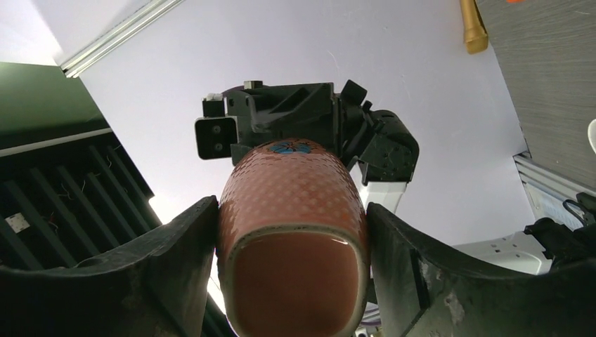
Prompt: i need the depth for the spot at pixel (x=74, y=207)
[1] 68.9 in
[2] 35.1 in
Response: 1

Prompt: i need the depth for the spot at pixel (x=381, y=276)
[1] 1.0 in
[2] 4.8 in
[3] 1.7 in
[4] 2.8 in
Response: 2

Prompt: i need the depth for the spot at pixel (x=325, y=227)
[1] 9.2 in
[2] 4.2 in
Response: 2

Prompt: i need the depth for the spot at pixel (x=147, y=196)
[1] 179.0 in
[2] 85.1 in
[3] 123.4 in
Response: 2

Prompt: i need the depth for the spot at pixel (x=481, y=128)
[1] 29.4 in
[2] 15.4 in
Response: 1

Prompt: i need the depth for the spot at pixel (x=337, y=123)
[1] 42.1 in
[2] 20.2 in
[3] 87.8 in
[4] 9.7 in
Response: 4

